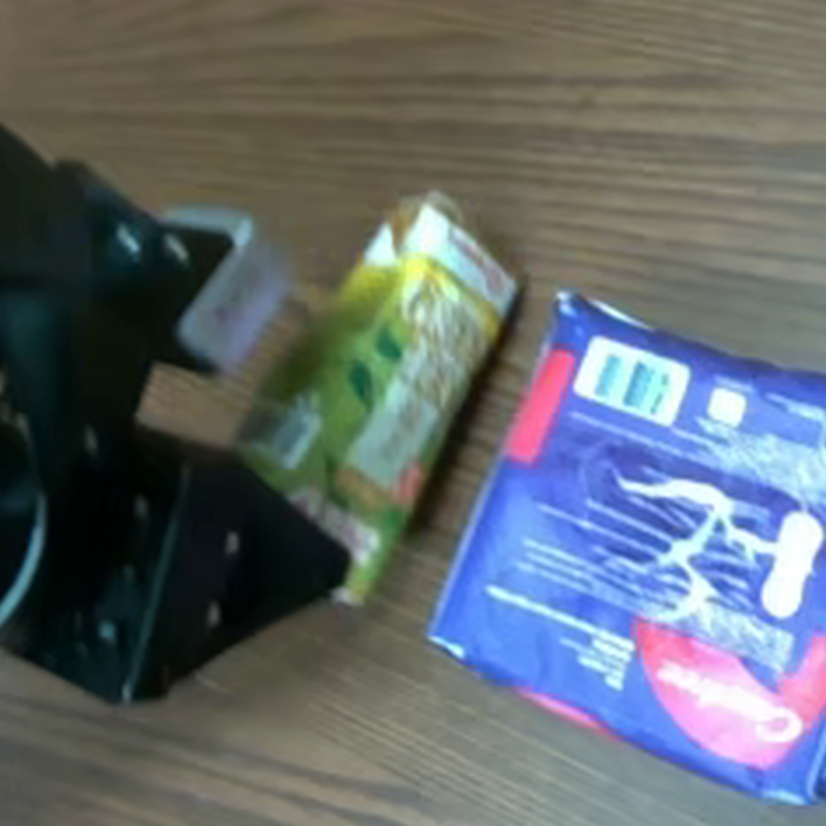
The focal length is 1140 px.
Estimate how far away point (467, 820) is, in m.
0.395
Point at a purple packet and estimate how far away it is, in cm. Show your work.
Pixel: (715, 491)
Edges: (622, 735), (764, 366)
Size in the image = sqrt((764 - 622)**2 + (735 - 366)**2) = 395 px
Real size ~ 11.6 cm
Distance = focal length * real size / size in the image = 1140 * 11.6 / 395 = 33.5 cm
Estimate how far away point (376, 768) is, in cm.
41.1
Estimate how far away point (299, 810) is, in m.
0.417
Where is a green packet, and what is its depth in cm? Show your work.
Pixel: (348, 421)
Edges: (297, 348), (450, 425)
Size in the image = sqrt((450 - 297)**2 + (425 - 348)**2) = 171 px
Real size ~ 5.9 cm
Distance = focal length * real size / size in the image = 1140 * 5.9 / 171 = 39.3 cm
